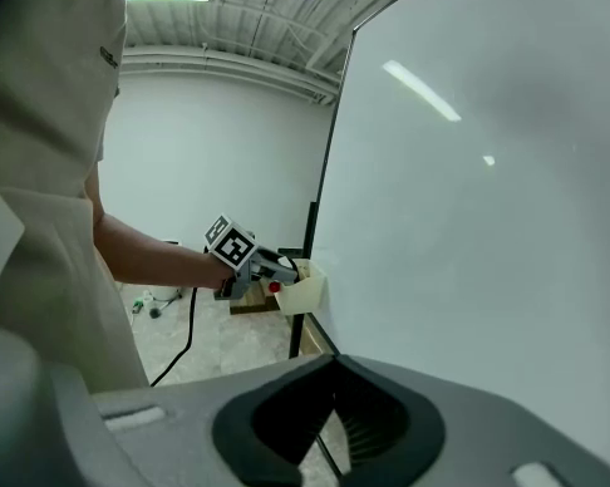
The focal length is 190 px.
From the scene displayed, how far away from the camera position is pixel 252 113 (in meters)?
2.240

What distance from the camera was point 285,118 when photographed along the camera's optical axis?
7.895ft

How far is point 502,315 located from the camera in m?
0.118

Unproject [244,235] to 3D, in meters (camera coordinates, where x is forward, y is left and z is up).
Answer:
(0.336, 0.109, 0.015)

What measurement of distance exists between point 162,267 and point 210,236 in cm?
10.3

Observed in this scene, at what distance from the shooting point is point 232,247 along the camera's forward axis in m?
0.333

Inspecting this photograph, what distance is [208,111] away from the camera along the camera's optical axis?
2036 mm

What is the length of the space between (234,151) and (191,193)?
0.752 m

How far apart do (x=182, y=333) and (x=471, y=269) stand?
190.7cm

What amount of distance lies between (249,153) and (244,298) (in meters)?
1.797

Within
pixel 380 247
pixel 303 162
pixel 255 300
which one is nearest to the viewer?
pixel 380 247

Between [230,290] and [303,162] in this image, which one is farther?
[303,162]

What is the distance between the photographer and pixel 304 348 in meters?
1.285

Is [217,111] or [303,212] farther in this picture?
[303,212]

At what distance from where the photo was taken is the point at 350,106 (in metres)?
0.399

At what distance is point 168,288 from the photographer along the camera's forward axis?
70.15 inches

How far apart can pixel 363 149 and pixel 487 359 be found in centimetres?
39.5

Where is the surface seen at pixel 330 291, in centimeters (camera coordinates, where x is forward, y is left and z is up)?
(43.3, -6.0, -11.4)

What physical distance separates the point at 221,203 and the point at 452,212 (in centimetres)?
262.4

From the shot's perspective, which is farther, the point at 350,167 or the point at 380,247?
the point at 350,167

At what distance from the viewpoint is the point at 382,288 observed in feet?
0.931

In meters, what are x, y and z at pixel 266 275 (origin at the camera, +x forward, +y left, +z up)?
(0.390, 0.080, -0.066)

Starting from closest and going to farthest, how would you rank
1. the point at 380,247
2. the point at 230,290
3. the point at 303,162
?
the point at 380,247
the point at 230,290
the point at 303,162
